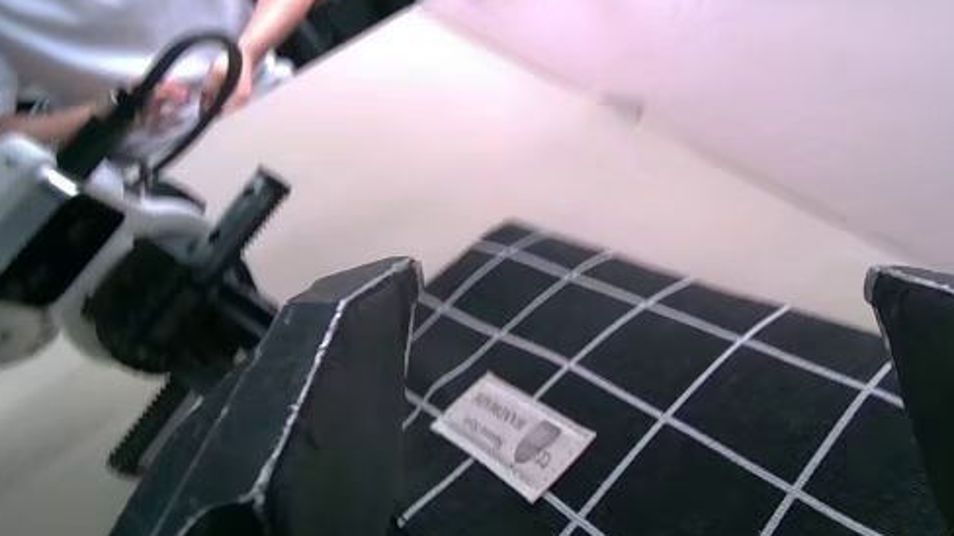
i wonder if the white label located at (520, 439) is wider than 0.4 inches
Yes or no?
yes
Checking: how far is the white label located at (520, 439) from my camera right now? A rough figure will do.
I'd say 25 centimetres.
